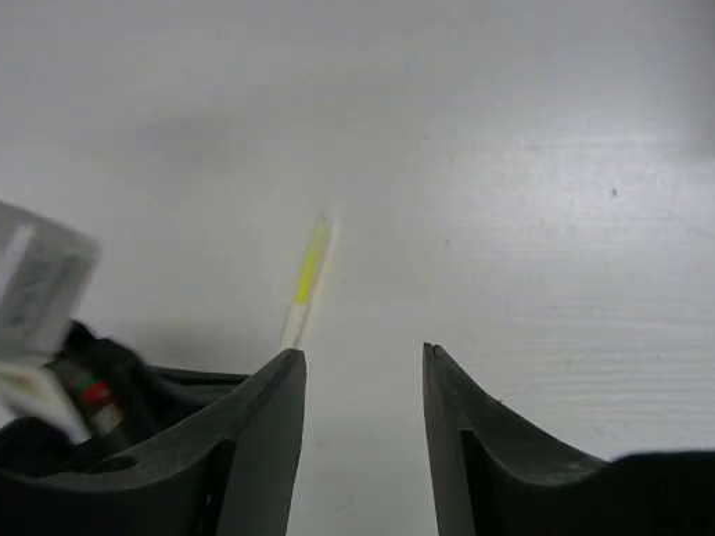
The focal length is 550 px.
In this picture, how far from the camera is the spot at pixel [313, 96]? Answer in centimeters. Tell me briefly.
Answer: It's roughly 31.8 cm from the lens.
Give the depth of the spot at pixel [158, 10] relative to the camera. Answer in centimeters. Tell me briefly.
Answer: The camera is 34.9 cm from the spot at pixel [158, 10].
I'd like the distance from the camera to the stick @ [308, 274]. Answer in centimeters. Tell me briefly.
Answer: The camera is 31.0 cm from the stick @ [308, 274].
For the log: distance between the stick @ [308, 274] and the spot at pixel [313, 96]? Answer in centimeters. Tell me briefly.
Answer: Roughly 10.2 cm in a straight line.
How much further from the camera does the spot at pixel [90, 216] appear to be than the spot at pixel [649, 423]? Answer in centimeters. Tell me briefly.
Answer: 9.1 cm farther.
